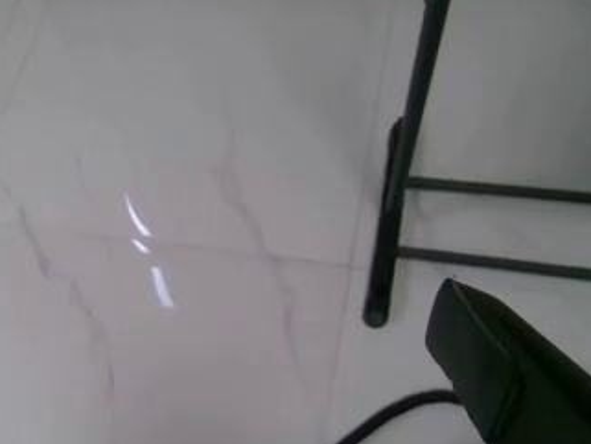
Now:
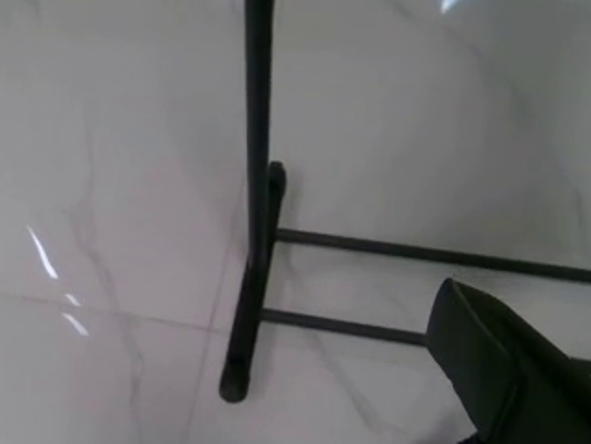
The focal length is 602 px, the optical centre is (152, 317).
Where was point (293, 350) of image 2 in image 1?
[427, 281]
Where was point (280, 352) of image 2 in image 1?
[415, 283]
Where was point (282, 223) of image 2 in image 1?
[413, 172]
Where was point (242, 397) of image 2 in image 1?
[384, 321]
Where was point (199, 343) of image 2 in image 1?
[342, 278]
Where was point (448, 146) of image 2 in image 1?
[566, 95]
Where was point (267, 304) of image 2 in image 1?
[402, 243]
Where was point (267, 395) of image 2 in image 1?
[406, 319]
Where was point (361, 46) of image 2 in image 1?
[477, 5]
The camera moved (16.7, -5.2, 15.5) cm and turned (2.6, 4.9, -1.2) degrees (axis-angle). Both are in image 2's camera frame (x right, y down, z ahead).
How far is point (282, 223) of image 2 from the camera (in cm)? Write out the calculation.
Match in image 1: (413, 172)
Lens distortion: small
Corrected for the turn = (413, 172) rotated by (-2.6, -4.9, 1.2) degrees = (354, 210)
Disparity in x = 354 - 282 = 72 px
Pixels from centre = 354 - 152 = 202 px
Depth = (focal length * move right - pixels from centre * move ahead) / disparity = (602 * 16.7 - 202 * 15.5) / 72 = (10053.4 - 3131) / 72 = 6922.4 / 72 = 96.1 cm
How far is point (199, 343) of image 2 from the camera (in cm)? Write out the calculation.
Match in image 1: (342, 278)
Lens distortion: small
Corrected for the turn = (342, 278) rotated by (-2.6, -4.9, 1.2) degrees = (287, 309)
Disparity in x = 287 - 199 = 88 px
Pixels from centre = 287 - 152 = 135 px
Depth = (focal length * move right - pixels from centre * move ahead) / disparity = (602 * 16.7 - 135 * 15.5) / 88 = (10053.4 - 2092.5) / 88 = 7960.9 / 88 = 90.5 cm
